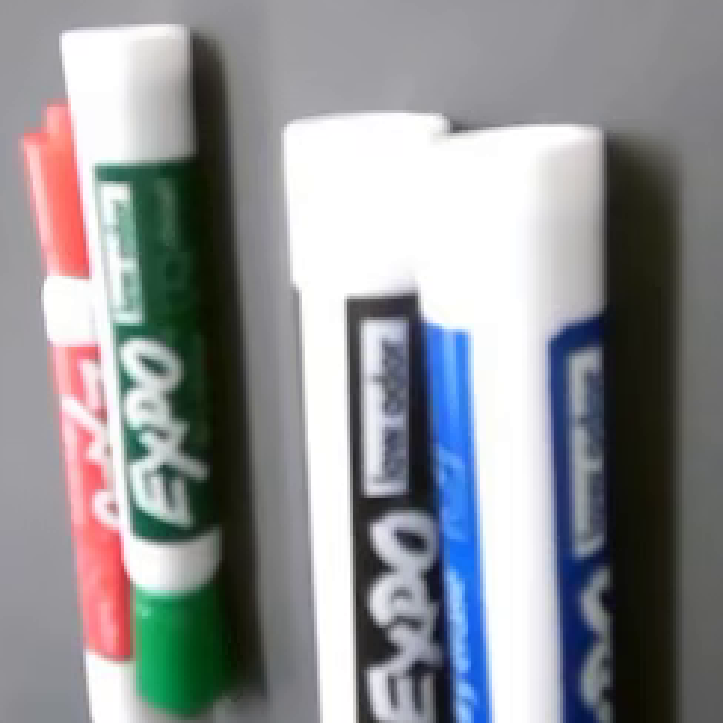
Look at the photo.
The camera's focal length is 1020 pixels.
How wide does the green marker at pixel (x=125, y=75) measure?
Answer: 1.6 cm
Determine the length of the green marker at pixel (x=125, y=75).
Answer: 11.9 cm
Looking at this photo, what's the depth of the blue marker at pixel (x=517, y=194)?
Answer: 9.3 cm
